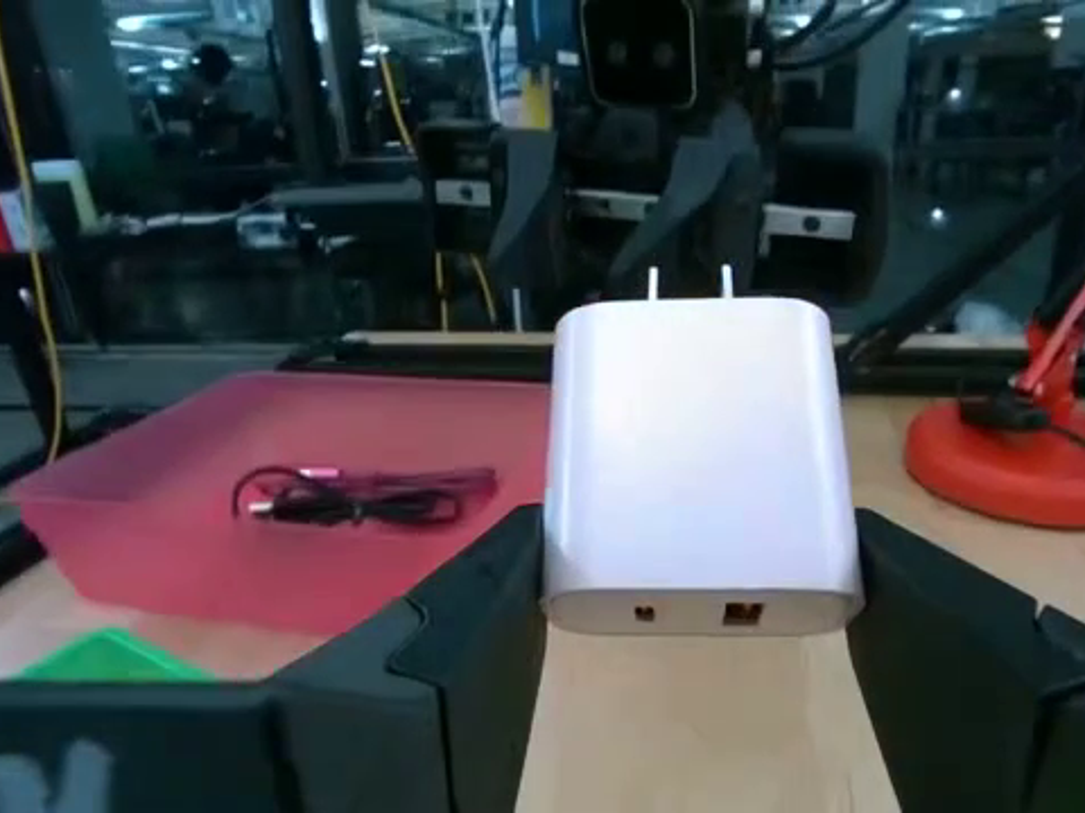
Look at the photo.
Camera-wise, the white charger at (697, 497) or the green basket at (109, 656), which is closer?
the white charger
The white charger at (697, 497) width in cm?
3.8 centimeters
In the actual world, the green basket at (109, 656) is how far from the white charger at (697, 497) in cm?
27.4 centimeters
